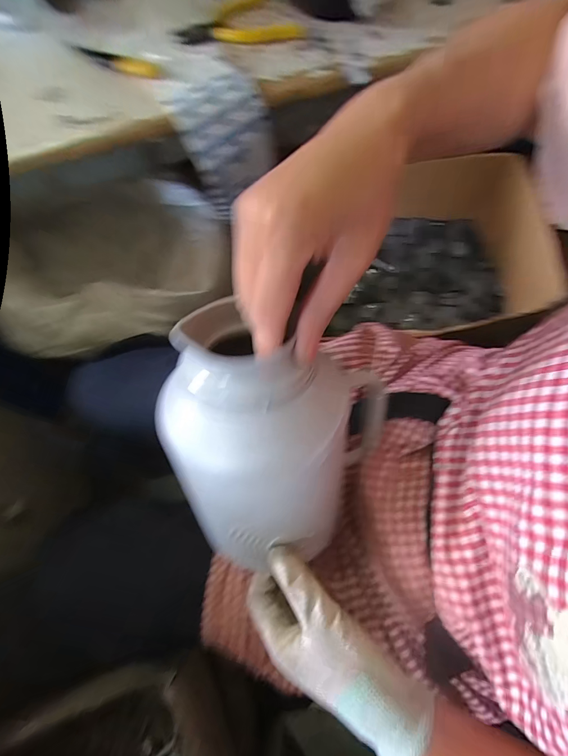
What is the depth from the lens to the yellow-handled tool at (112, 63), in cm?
47.1
